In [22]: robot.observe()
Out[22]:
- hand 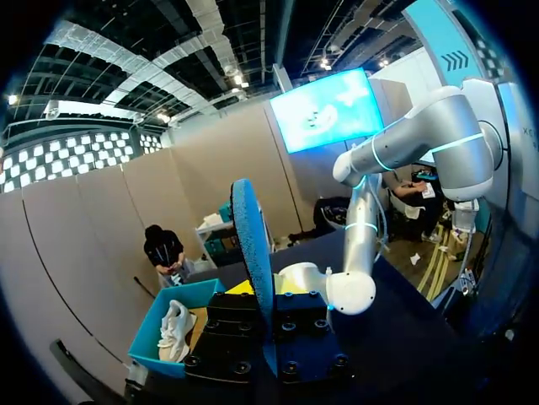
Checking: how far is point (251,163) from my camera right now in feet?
7.1
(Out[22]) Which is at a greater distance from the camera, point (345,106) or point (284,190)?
point (284,190)
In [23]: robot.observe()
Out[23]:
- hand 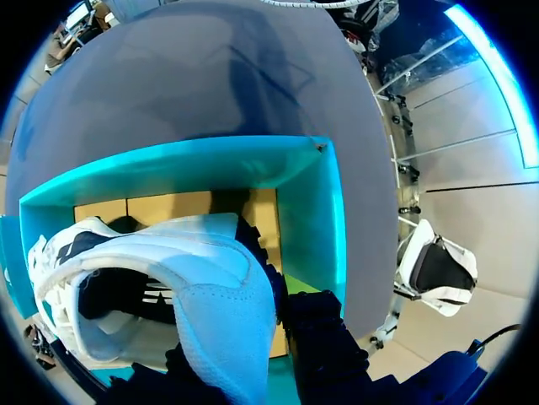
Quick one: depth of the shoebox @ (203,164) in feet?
0.4
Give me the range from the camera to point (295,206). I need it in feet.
0.5
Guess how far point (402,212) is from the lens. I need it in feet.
3.9
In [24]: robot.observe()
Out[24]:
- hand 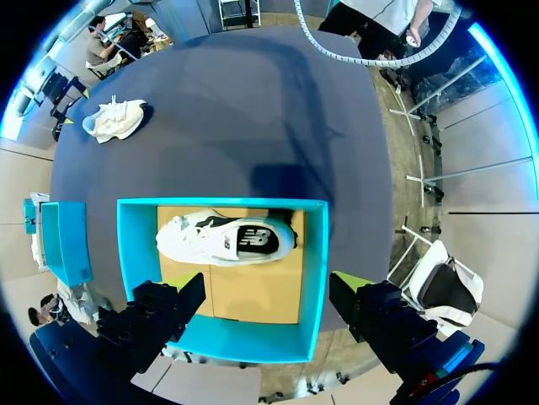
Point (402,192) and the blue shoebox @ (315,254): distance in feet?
4.4
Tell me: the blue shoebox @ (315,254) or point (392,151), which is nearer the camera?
blue shoebox @ (315,254)
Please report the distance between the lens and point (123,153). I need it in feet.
1.3
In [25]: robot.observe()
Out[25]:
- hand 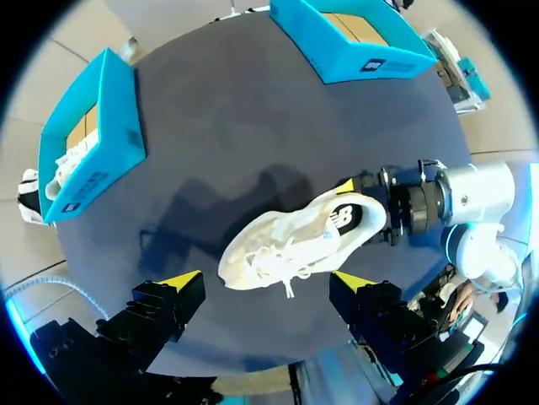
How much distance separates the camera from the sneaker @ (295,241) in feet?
0.8
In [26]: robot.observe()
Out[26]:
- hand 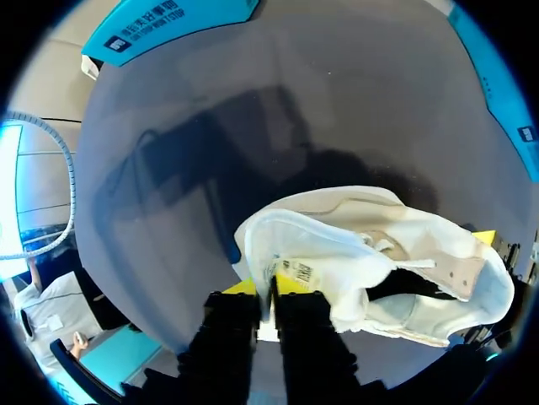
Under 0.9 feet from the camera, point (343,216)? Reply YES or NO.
YES
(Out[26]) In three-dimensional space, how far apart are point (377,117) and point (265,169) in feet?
0.4
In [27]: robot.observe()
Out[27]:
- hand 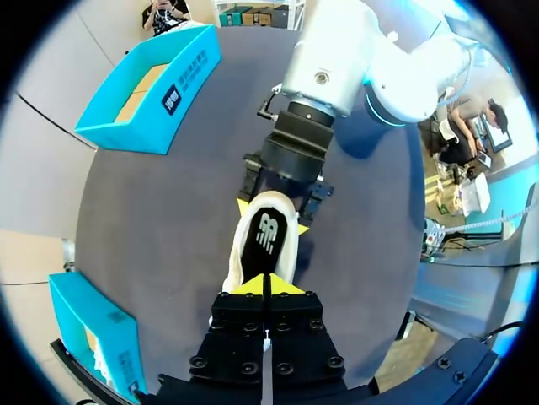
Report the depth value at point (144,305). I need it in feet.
0.9
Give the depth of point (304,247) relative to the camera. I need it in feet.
1.0
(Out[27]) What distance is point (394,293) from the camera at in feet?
1.0
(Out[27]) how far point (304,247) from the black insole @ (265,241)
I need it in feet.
0.3
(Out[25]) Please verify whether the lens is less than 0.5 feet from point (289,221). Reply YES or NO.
NO
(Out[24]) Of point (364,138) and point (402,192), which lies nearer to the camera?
point (364,138)
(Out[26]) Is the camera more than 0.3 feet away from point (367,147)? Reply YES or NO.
YES
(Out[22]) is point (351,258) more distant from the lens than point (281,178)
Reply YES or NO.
NO
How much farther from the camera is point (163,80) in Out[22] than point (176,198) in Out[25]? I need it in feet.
9.7
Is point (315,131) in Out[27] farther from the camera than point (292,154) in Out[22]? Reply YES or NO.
NO
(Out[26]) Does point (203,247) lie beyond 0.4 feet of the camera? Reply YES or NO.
YES
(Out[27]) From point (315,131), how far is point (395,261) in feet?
1.1
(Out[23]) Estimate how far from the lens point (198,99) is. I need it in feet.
0.7
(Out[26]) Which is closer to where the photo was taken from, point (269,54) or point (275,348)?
point (269,54)
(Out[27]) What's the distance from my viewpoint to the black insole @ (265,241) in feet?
0.9
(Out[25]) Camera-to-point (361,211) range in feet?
1.0
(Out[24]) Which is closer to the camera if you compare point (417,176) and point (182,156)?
point (182,156)
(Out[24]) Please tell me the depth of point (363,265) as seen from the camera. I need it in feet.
1.2
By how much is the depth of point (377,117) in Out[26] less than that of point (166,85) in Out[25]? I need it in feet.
0.5
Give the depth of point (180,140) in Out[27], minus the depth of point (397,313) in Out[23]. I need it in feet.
-2.9
